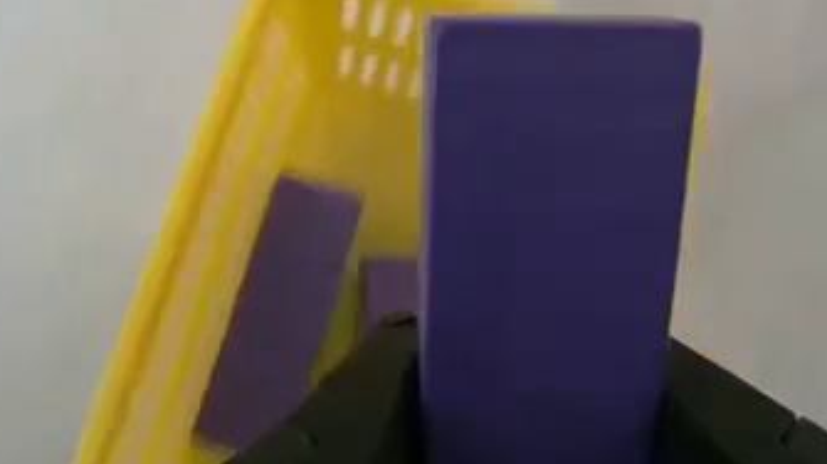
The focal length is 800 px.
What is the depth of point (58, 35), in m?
0.238
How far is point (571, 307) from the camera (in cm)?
7.5
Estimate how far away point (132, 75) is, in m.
0.239
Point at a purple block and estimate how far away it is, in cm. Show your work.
Pixel: (561, 95)
Opposite edges: (423, 330), (664, 335)
Span in pixels = √((664 - 423)² + (335 - 330)²) = 241 px
Actual span ≈ 2.3 cm
Depth = focal length · actual span / span in pixels = 800 · 2.3 / 241 = 7.6 cm
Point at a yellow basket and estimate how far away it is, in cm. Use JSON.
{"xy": [314, 117], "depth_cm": 23.4}
